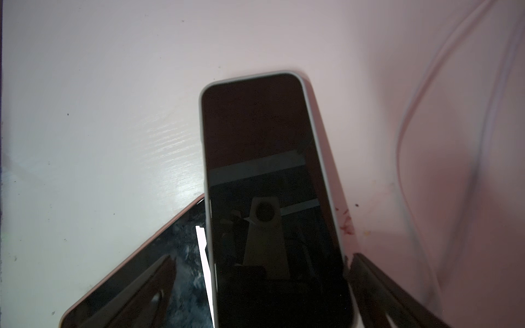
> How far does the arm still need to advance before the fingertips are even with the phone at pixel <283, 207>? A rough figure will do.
0.03m
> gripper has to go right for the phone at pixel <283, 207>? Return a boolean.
true
